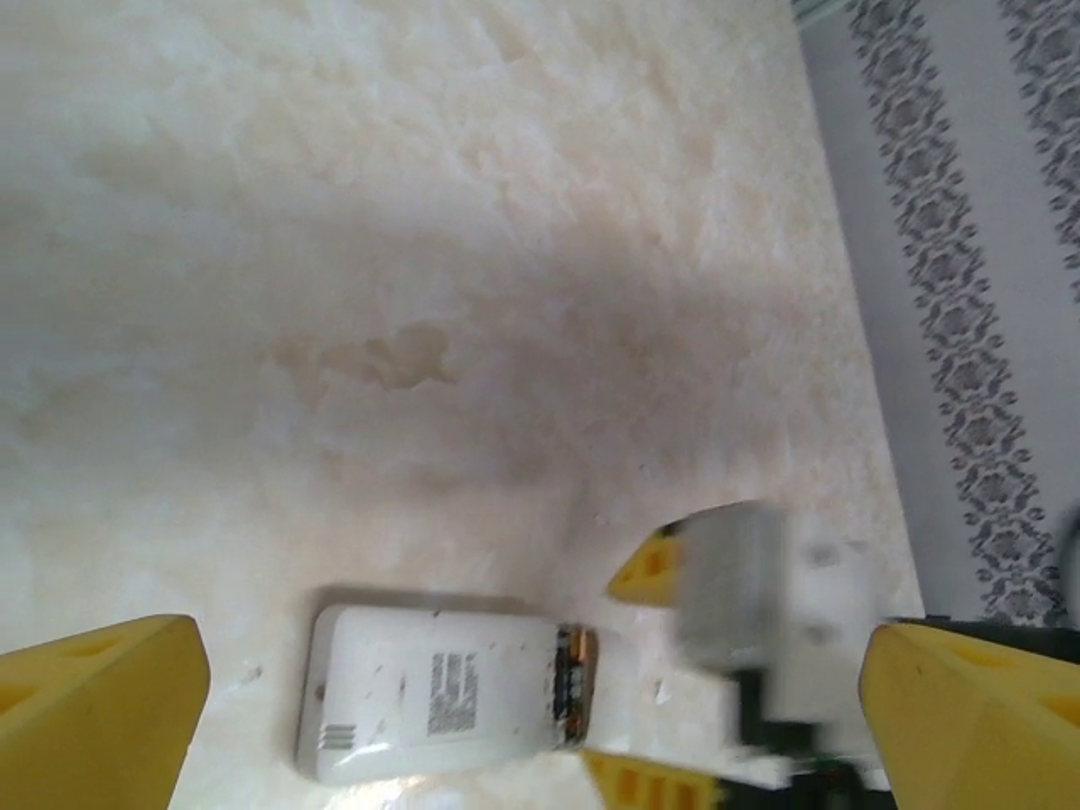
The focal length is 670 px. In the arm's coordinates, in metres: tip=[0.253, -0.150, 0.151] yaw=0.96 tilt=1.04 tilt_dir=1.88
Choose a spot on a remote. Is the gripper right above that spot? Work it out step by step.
Remote: at (431, 694)
Going straight down, the gripper lands at: (175, 630)
Gap right in the picture ≈ 0.078 m
Gap up in the picture ≈ -0.020 m
Picture right, in the arm's axes = (cos(yaw), sin(yaw)) = (cos(0.96), sin(0.96)) = (0.574, 0.819)
Picture up, in the arm's axes = (-sin(yaw), cos(yaw)) = (-0.819, 0.574)
Move = gap right × picture right + gap up × picture up = 0.078 × (0.574, 0.819) + (-0.020) × (-0.819, 0.574) = (0.061, 0.052) m
New position = tip + move = (0.253, -0.150) + (0.061, 0.052) = (0.314, -0.098) m
Distance to move = √(0.061² + 0.052²) = 0.080 m
Lined up (within 0.02 m)? 0.080 ≥ 0.02, so no
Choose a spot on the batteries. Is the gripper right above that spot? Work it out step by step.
Batteries: at (574, 684)
Going straight down, the gripper lands at: (175, 630)
Gap right in the picture ≈ 0.156 m
Gap up in the picture ≈ -0.021 m
Picture right, in the arm's axes = (cos(yaw), sin(yaw)) = (cos(0.96), sin(0.96)) = (0.574, 0.819)
Picture up, in the arm's axes = (-sin(yaw), cos(yaw)) = (-0.819, 0.574)
Move = gap right × picture right + gap up × picture up = 0.156 × (0.574, 0.819) + (-0.021) × (-0.819, 0.574) = (0.107, 0.116) m
New position = tip + move = (0.253, -0.150) + (0.107, 0.116) = (0.360, -0.034) m
Distance to move = √(0.107² + 0.116²) = 0.158 m
Lined up (within 0.02 m)? 0.158 ≥ 0.02, so no
